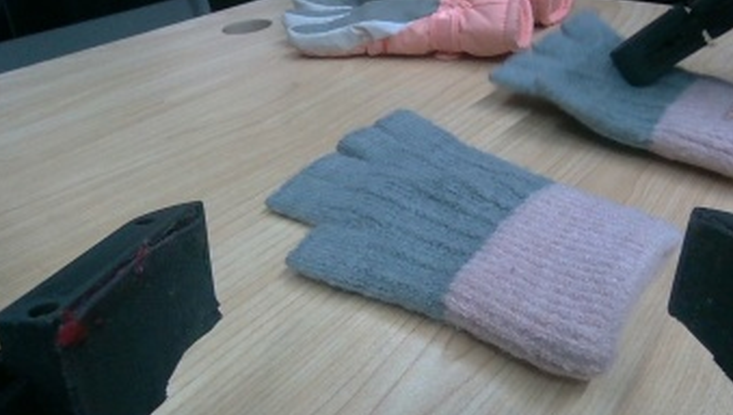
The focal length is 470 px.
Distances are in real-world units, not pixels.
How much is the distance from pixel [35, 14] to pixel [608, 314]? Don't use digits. one hundred sixty-eight centimetres
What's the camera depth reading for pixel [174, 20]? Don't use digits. one hundred fifty-seven centimetres
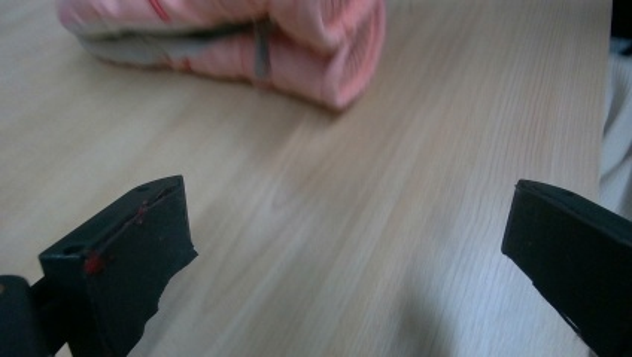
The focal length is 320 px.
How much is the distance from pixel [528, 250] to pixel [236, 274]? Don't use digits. ten centimetres
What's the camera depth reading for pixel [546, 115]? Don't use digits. seventeen centimetres
